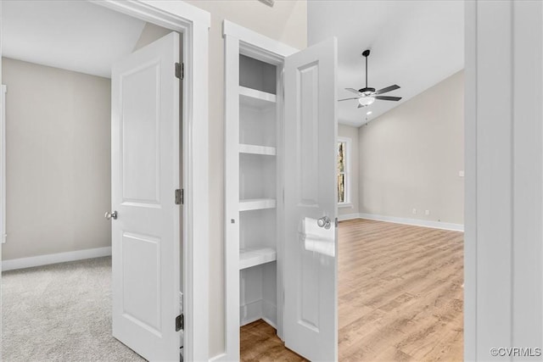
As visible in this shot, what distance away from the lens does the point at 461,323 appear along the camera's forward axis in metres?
2.38

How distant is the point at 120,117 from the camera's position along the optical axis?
84.7 inches

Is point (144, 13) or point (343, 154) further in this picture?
point (343, 154)

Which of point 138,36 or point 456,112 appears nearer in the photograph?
point 138,36

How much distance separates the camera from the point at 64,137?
13.7 feet

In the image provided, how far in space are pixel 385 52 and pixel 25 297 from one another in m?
5.86

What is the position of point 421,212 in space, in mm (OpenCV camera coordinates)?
(3571, 749, 7301)

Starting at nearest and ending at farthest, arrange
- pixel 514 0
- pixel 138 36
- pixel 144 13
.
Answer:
pixel 514 0 < pixel 144 13 < pixel 138 36

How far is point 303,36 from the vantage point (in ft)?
7.73

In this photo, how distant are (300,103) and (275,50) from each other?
17.2 inches

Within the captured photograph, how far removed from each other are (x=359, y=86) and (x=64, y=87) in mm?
5115

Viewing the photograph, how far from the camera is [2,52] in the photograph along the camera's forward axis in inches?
144

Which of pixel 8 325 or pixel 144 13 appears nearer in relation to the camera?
pixel 144 13

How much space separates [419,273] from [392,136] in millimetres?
4894

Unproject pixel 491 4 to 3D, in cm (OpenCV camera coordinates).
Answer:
(19, -16, 27)

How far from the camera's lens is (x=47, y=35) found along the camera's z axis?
3.23 meters

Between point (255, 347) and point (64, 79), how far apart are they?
4.27 m

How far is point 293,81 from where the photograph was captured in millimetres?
2080

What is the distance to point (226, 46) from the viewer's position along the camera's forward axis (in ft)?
6.17

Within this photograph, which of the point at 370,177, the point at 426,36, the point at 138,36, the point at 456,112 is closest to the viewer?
the point at 138,36

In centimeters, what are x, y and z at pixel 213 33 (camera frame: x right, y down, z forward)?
(-35, -89, 184)

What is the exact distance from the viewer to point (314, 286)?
6.31 feet

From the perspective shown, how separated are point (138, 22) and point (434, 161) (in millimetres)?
6563
